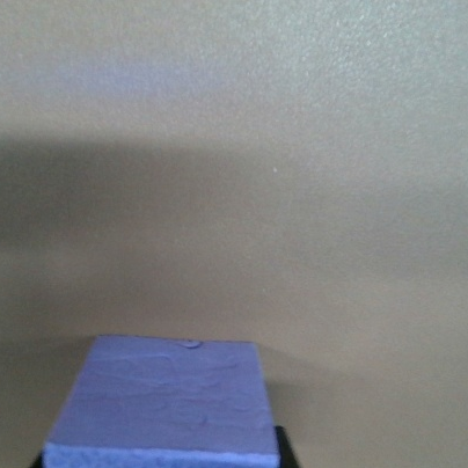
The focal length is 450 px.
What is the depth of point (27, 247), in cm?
14.9
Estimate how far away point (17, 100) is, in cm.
13.3
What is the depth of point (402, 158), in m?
0.138
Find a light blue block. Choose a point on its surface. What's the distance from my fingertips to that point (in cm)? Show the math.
Where the fingertips would meet: pixel (171, 443), depth ≈ 16.4 cm
Light blue block: pixel (160, 451), depth ≈ 10.9 cm
Forward = object depth - fingertip depth = 10.9 - 16.4 = -5.5 cm
Right of the fingertips ≈ 0.1 cm
Down from the fingertips ≈ -1.8 cm
Distance = √(forward² + right² + down²) = √((-5.5)² + 0.1² + (-1.8)²) = 5.8 cm
